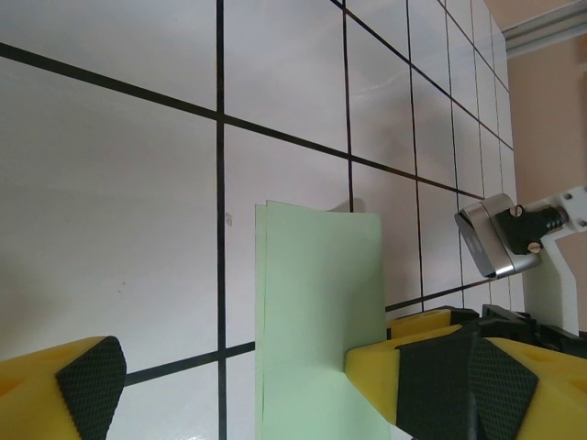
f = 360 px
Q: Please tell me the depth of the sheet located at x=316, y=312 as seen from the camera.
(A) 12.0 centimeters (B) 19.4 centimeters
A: (B) 19.4 centimeters
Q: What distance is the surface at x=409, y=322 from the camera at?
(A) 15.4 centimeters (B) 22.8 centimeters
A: (B) 22.8 centimeters
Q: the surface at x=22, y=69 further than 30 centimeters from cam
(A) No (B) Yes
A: (A) No
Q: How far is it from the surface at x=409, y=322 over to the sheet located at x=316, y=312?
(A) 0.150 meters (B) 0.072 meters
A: (B) 0.072 meters
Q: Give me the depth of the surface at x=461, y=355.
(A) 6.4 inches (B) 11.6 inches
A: (A) 6.4 inches
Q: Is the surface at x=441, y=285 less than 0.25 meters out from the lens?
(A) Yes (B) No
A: (B) No
